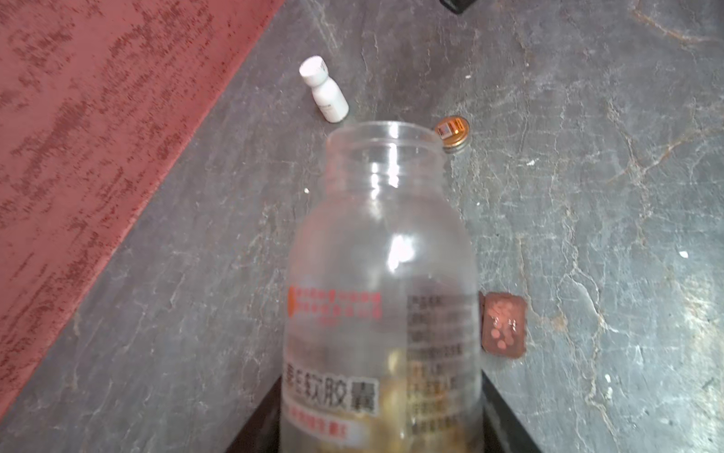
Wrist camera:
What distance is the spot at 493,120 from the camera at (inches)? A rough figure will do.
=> Depth: 13 inches.
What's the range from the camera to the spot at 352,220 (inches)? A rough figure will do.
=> Around 3 inches.
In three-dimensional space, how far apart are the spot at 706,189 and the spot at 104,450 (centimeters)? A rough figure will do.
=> roughly 58 centimeters
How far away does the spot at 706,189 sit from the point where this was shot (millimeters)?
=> I'd estimate 218 millimeters.
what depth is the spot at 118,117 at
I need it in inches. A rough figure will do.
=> Around 18 inches.
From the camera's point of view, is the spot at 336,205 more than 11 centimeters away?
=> no
